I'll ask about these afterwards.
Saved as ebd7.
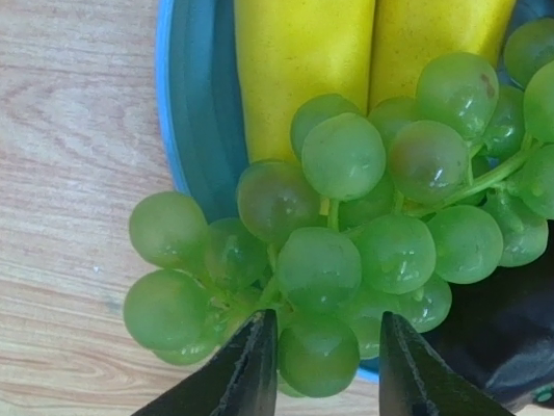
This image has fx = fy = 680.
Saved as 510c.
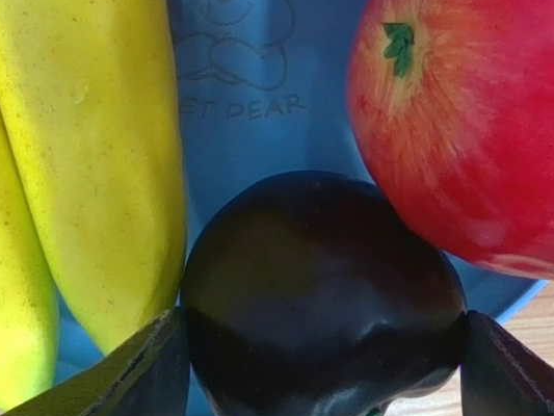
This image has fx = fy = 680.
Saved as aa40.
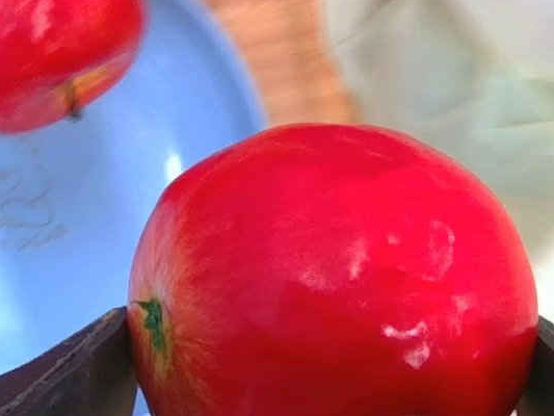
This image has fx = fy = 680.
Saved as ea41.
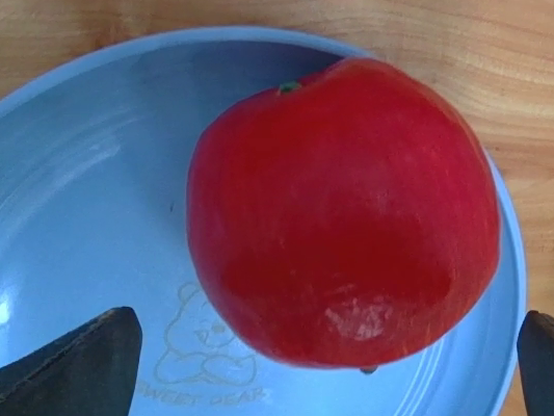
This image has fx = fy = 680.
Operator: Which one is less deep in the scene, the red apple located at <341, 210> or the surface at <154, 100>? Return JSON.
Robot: {"result": "red apple located at <341, 210>"}
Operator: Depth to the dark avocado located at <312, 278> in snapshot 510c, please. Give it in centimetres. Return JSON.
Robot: {"result_cm": 13.0}
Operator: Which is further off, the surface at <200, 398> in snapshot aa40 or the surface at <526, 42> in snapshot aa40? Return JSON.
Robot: {"result": "surface at <526, 42> in snapshot aa40"}
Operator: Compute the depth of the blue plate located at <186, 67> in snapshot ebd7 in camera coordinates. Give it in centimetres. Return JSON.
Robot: {"result_cm": 17.5}
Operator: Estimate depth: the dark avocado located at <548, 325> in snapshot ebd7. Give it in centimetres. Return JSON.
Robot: {"result_cm": 16.8}
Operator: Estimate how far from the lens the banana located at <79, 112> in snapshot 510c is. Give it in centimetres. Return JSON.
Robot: {"result_cm": 12.9}
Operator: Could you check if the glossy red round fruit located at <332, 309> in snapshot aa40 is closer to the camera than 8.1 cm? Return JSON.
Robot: {"result": false}
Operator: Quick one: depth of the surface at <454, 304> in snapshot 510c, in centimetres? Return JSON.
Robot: {"result_cm": 13.7}
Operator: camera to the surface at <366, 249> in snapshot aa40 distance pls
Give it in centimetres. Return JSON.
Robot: {"result_cm": 10.5}
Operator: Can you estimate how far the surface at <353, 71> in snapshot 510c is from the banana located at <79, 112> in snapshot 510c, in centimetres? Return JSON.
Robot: {"result_cm": 5.2}
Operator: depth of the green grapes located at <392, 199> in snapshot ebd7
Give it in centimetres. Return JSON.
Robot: {"result_cm": 15.1}
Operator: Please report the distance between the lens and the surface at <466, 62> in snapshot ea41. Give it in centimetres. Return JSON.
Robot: {"result_cm": 21.7}
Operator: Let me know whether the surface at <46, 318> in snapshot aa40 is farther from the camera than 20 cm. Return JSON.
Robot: {"result": true}
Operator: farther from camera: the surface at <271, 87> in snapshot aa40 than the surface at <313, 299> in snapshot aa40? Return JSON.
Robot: {"result": true}
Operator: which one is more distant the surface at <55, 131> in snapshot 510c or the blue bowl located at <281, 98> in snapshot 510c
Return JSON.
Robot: {"result": "blue bowl located at <281, 98> in snapshot 510c"}
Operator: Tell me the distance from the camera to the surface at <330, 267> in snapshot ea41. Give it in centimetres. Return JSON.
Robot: {"result_cm": 13.9}
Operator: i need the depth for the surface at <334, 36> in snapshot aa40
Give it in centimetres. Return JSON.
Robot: {"result_cm": 31.7}
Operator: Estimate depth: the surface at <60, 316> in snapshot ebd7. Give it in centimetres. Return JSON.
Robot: {"result_cm": 22.0}
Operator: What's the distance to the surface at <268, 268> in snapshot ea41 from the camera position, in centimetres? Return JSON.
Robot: {"result_cm": 14.2}
